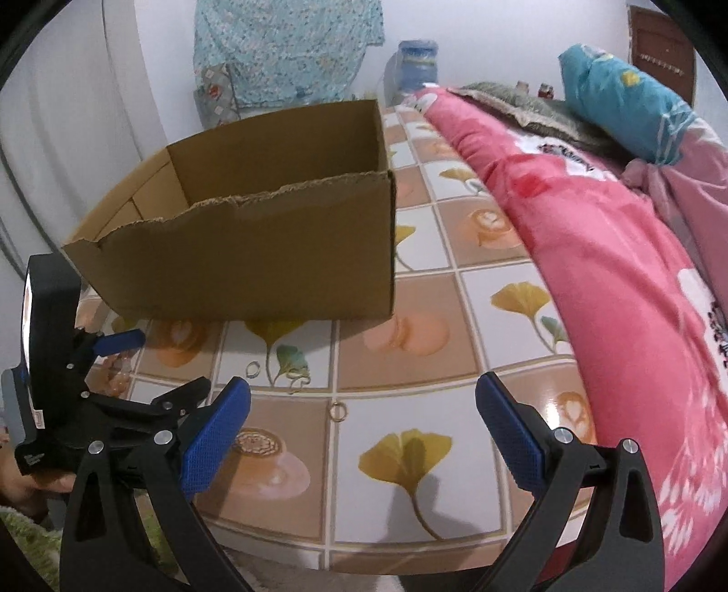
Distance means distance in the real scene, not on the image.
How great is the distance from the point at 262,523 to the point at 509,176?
41.3 cm

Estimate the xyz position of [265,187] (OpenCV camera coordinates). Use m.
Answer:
(-0.130, -0.155, 0.344)

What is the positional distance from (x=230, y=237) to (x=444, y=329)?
15.3 centimetres

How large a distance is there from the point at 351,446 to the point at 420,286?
0.133 m

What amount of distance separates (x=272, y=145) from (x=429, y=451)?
0.356 metres

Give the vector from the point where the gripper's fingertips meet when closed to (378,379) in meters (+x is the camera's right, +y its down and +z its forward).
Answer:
(0.010, 0.014, 0.050)

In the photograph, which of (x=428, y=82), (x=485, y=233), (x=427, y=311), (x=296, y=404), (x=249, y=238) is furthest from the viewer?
(x=428, y=82)

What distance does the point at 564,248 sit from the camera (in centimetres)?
20.2

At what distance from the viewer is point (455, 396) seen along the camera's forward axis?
159 mm

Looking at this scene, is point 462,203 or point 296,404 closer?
point 296,404

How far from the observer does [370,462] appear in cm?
14.5

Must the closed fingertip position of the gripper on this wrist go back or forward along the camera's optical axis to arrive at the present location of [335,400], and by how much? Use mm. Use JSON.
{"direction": "forward", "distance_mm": 44}

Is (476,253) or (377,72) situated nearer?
(476,253)

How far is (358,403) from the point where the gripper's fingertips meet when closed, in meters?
0.050

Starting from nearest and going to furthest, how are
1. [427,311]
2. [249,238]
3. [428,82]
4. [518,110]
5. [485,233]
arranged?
[249,238], [427,311], [485,233], [518,110], [428,82]

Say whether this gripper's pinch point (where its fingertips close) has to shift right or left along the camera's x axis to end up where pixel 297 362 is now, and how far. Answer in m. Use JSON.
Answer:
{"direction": "left", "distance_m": 0.047}

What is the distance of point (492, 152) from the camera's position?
1.074ft

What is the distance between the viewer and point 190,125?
1372mm

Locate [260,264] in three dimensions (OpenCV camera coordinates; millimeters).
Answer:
(-62, -23, 165)

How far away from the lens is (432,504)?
0.120 m

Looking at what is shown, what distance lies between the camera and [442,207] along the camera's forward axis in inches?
11.01

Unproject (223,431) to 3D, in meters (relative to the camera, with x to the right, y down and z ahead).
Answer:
(-0.047, 0.044, 0.079)

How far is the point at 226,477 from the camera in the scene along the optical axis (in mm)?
141

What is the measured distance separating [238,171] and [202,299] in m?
0.220

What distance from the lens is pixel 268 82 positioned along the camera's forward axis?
1436 mm

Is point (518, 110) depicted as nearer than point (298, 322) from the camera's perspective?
No

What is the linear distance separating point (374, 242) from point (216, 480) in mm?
182
